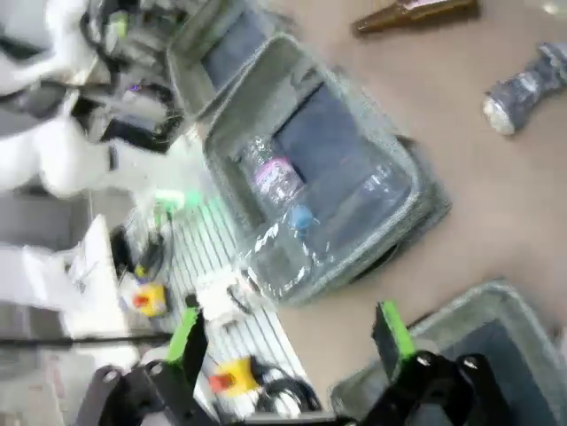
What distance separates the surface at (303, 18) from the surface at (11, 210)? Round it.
138 in

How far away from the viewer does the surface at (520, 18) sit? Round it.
11 in

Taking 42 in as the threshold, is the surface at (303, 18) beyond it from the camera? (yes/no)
No

